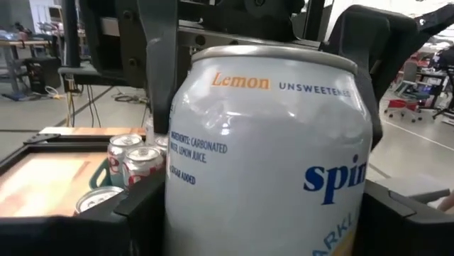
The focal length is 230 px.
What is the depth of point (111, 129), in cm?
75.3
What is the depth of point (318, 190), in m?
0.056
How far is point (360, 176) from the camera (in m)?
0.062
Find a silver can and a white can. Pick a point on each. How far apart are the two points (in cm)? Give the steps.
Silver can: pixel (123, 141), depth: about 41.1 cm
White can: pixel (270, 134), depth: about 5.4 cm
Difference in the image plane: about 20.0 cm
Depth difference = 41.1 - 5.4 = 35.7 cm
Total distance = sqrt(difference in the image plane^2 + depth difference^2) = sqrt(20.0^2 + 35.7^2) = 40.9 cm
